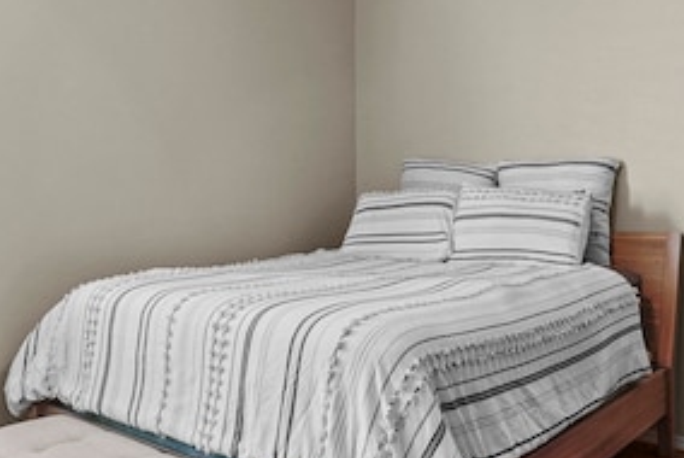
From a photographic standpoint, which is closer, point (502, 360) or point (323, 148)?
point (502, 360)

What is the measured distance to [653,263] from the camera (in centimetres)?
341

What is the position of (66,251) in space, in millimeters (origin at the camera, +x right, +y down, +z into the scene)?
(-1076, 87, 2947)

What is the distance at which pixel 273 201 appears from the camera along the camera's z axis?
12.8ft

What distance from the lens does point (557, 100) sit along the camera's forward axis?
146 inches

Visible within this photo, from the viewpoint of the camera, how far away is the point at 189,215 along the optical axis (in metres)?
3.45

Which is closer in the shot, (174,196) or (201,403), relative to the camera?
(201,403)

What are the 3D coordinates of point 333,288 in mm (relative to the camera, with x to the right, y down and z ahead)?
(-33, 186, 2500)

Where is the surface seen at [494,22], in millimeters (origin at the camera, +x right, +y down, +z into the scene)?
(754, -1032, 3880)

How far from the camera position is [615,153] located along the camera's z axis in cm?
358

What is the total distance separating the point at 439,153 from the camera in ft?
13.5

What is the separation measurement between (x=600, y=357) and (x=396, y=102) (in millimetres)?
1968

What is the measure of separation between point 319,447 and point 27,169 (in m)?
1.65

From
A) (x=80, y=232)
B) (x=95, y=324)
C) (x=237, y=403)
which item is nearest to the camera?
(x=237, y=403)

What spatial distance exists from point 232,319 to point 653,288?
81.0 inches

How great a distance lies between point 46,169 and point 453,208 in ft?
5.85

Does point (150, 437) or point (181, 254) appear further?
point (181, 254)

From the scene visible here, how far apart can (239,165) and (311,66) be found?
0.76 metres

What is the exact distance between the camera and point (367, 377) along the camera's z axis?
180cm

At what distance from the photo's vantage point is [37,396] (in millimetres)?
2597

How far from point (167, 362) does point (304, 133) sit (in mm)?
2073

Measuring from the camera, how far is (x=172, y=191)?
337cm

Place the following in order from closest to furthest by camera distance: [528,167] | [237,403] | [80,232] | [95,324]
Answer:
[237,403] < [95,324] < [80,232] < [528,167]
